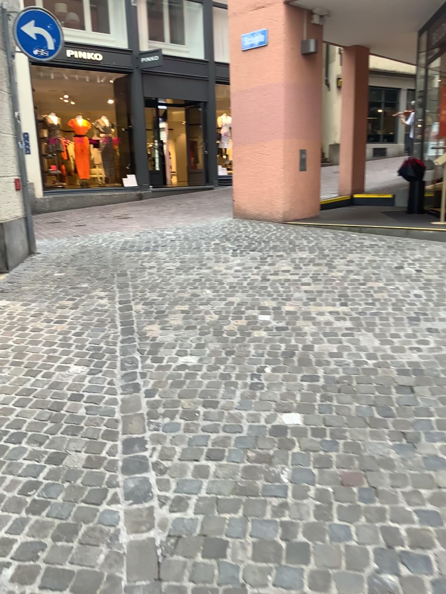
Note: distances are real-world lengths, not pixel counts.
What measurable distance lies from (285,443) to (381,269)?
290 centimetres

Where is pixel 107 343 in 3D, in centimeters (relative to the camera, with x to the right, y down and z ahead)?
(-81, 37, 347)

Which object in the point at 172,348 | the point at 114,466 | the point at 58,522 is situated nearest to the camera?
the point at 58,522

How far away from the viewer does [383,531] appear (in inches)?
70.6

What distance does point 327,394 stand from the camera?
8.85 ft

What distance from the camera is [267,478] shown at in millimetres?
2096

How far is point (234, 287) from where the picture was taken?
4.47 m

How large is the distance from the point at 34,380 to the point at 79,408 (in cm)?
45

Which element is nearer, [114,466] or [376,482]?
[376,482]

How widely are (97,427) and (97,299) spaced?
197 centimetres

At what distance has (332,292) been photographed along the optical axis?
422 centimetres

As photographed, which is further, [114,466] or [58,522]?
[114,466]

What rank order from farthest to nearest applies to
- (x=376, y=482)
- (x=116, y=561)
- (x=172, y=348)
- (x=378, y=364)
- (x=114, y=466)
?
(x=172, y=348) → (x=378, y=364) → (x=114, y=466) → (x=376, y=482) → (x=116, y=561)

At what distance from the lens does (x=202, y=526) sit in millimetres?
1878

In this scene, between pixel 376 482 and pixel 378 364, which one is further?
pixel 378 364

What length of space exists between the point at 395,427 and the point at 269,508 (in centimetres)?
81

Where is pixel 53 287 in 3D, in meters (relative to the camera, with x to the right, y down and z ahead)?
(-1.57, -0.03, 4.61)

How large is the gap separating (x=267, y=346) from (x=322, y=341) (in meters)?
0.38

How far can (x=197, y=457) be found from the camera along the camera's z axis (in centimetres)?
227

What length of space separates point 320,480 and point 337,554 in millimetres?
371

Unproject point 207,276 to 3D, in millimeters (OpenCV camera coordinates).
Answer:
(-149, -141, 4832)

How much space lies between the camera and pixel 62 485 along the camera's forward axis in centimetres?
210

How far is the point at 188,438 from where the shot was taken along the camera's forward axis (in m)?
2.40
